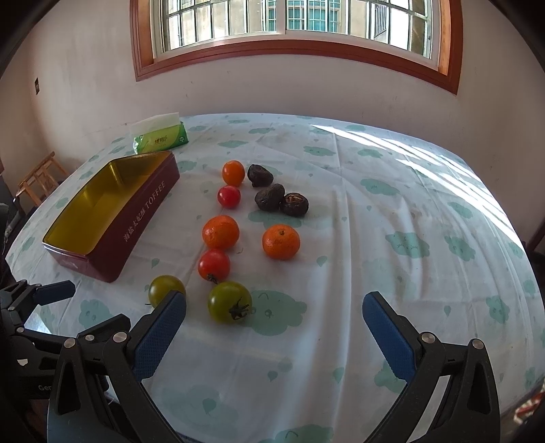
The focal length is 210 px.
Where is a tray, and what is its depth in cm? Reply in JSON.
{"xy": [95, 232], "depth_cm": 24.9}
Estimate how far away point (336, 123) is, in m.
0.548
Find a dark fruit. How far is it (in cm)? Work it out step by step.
Position in the image: (267, 199)
Edges: (257, 205), (284, 192)
Size in pixels = √((284 - 257)² + (205 - 192)²) = 30 px
Physical size ≈ 3.7 cm
Depth = focal length · physical size / size in pixels = 210 · 3.7 / 30 = 25.9 cm
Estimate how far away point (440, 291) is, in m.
0.178
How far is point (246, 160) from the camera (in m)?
0.372
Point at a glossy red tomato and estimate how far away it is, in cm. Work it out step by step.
Position in the image: (214, 263)
Edges: (209, 281), (219, 249)
Size in pixels = √((219 - 209)² + (281 - 249)²) = 34 px
Physical size ≈ 3.1 cm
Depth = focal length · physical size / size in pixels = 210 · 3.1 / 34 = 19.1 cm
